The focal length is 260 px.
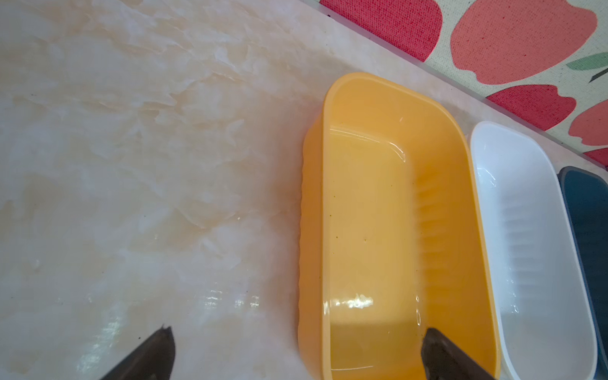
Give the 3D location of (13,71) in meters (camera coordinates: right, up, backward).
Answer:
(-0.195, 0.074, -0.168)

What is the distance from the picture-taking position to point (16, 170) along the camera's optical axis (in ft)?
0.514

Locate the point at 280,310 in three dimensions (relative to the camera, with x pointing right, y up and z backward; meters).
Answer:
(-0.019, -0.091, -0.206)

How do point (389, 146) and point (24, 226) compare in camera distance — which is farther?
point (389, 146)

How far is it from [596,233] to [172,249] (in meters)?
0.575

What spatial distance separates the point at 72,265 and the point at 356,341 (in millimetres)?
218

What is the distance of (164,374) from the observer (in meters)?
0.087

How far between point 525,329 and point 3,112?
528mm

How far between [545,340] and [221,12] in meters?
0.481

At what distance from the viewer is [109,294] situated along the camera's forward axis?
16.2 centimetres

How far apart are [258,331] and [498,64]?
1.605ft

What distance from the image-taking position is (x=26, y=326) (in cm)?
14.2

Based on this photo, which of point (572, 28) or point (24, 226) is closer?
point (24, 226)

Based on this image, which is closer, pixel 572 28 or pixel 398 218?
pixel 398 218

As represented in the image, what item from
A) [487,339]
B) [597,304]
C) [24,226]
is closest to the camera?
[24,226]

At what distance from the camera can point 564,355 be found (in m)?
0.276

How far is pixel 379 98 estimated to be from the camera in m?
0.238

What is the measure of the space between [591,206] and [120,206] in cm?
60.5

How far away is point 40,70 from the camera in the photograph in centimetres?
17.5

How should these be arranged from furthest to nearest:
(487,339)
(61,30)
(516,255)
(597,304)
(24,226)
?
1. (597,304)
2. (516,255)
3. (487,339)
4. (61,30)
5. (24,226)

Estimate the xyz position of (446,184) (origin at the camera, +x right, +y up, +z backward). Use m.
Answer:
(0.144, 0.005, -0.265)

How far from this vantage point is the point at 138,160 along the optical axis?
0.617 ft

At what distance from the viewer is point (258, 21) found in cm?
26.7
